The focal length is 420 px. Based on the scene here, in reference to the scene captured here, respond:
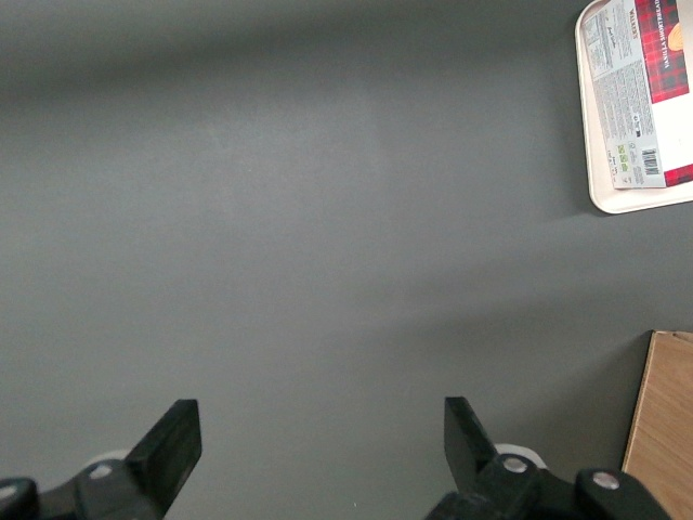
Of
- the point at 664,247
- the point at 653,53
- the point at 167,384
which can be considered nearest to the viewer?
the point at 653,53

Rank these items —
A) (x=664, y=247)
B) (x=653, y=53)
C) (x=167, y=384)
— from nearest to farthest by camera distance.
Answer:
(x=653, y=53) < (x=664, y=247) < (x=167, y=384)

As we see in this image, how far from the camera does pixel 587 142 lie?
0.515 metres

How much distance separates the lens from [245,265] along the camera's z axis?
56.6 cm

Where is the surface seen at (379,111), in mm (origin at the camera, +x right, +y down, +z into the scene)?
(38, -195, 528)

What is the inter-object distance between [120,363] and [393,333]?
1.274 feet

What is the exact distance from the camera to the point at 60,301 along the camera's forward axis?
582mm

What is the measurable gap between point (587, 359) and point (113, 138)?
0.695 metres

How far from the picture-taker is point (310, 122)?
53.4cm

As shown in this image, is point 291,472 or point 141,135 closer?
point 141,135

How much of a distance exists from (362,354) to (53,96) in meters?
0.525

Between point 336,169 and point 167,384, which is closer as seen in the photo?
point 336,169

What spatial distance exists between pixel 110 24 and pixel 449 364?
0.621 metres

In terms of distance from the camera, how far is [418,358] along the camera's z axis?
0.578 metres

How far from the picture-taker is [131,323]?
583 mm

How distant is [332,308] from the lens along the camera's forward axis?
57.0 cm

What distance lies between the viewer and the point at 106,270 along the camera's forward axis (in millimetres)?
572

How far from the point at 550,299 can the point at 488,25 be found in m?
0.353

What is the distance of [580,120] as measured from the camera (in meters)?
0.514

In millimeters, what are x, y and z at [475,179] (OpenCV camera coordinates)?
(161, -110, 535)

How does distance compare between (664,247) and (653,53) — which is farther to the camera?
(664,247)

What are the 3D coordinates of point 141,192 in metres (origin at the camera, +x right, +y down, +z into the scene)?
(-0.276, -0.097, 0.555)

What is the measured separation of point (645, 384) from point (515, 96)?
410 millimetres
